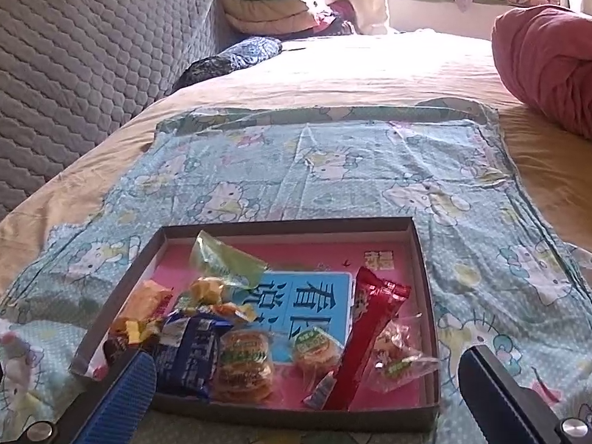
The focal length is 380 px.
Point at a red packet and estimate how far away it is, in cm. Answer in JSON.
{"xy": [379, 299], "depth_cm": 24.5}
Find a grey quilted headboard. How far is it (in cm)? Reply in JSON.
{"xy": [41, 74], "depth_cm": 64.2}
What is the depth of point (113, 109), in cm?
90.4
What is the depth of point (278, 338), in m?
0.32
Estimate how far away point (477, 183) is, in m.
0.50
